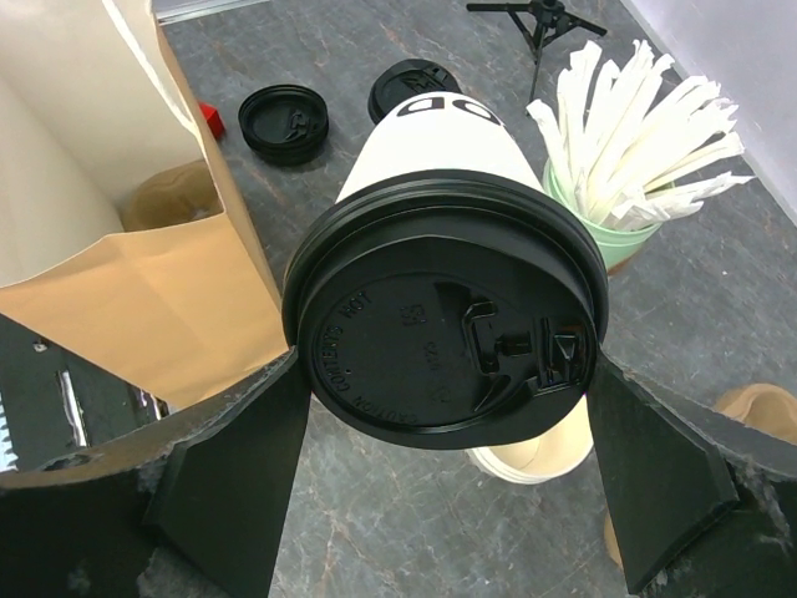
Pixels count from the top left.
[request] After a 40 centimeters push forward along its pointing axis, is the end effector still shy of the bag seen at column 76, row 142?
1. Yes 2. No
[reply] 2
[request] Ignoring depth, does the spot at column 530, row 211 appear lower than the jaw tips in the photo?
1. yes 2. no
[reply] 2
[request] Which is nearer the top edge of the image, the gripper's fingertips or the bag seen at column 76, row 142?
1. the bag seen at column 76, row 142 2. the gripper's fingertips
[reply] 1
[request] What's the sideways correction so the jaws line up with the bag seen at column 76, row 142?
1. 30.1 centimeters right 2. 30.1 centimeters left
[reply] 2
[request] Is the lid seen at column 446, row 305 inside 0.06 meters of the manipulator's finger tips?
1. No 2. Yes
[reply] 2
